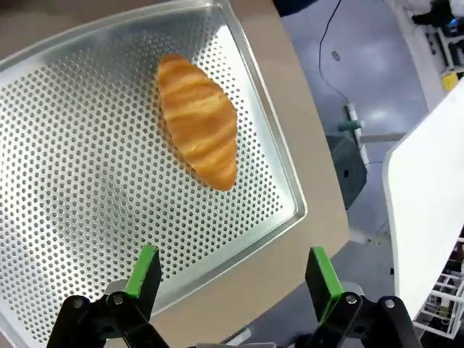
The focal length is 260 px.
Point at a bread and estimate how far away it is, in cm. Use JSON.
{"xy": [197, 130], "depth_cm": 22.9}
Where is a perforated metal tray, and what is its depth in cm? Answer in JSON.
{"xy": [73, 182], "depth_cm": 21.9}
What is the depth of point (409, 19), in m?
2.32
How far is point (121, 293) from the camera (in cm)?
9.2
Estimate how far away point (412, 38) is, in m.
2.30
